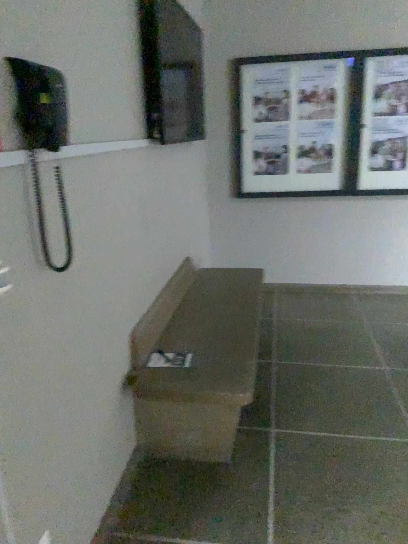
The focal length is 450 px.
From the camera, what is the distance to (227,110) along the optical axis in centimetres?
384

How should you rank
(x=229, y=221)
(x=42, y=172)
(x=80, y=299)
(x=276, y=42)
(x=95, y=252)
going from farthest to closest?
1. (x=229, y=221)
2. (x=276, y=42)
3. (x=95, y=252)
4. (x=80, y=299)
5. (x=42, y=172)

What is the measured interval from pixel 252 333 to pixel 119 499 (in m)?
0.98

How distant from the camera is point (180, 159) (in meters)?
3.08

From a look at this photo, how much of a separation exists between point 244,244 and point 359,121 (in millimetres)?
1407

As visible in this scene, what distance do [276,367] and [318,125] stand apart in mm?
2087

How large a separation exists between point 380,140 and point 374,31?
0.82 meters

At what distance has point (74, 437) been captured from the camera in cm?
148

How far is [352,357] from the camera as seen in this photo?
116 inches

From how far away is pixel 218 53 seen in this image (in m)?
3.71

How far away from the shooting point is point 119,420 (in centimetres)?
191

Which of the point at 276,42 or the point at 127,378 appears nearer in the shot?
the point at 127,378

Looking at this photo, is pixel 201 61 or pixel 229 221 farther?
pixel 229 221

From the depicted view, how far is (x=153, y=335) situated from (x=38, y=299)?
1.07 m

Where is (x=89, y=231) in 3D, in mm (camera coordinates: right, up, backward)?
(-400, 121, -1592)

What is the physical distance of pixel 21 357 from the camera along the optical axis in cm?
117

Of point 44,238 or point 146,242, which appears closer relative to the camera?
point 44,238

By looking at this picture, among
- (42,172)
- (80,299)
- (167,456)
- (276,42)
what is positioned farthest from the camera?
(276,42)

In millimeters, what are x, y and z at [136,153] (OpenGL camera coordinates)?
(-311, 523, -2098)

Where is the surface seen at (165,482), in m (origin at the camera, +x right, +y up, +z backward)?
(-0.16, -0.93, -1.95)

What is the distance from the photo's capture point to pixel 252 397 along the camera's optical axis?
8.34ft

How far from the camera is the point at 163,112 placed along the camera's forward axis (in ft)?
7.70

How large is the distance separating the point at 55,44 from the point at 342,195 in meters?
3.05
